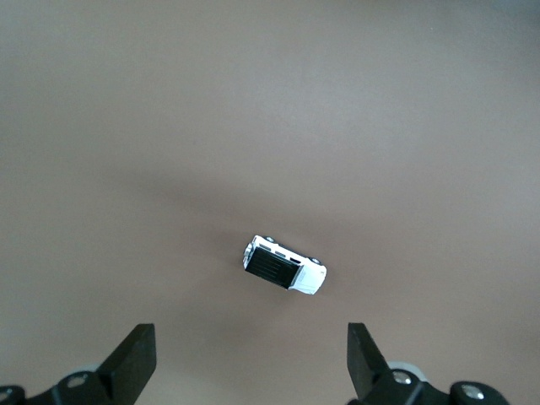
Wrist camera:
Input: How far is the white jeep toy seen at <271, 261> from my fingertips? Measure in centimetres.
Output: I'd put it at 30.9 cm.
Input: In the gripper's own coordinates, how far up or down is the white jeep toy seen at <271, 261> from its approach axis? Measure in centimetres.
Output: Move the gripper 4.4 cm down.
